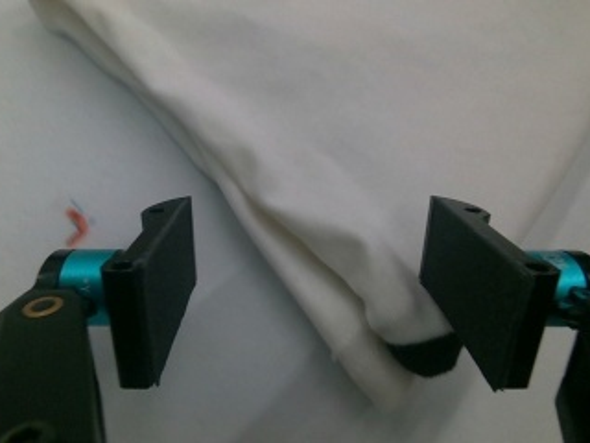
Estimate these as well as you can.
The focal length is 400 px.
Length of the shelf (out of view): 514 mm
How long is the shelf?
514 mm

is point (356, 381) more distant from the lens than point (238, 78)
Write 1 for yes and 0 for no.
0

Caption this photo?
A robot gripper's open jaws hover over a folded white cloth with a black patch at its corner.

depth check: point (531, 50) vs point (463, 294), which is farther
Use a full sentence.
When point (531, 50) and point (463, 294) are compared by camera distance, the farther is point (531, 50).

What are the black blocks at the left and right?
They are the jaws of the gripper.

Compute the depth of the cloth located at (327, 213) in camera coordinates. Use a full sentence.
Looking through the camera, the cloth located at (327, 213) is about 3.9 inches away.

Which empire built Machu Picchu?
Machu Picchu was built by the Inca Empire.

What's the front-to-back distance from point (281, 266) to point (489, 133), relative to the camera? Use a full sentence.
From the viewpoint, point (489, 133) is farther than point (281, 266) by approximately 2.1 inches.

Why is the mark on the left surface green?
It's red, not green.

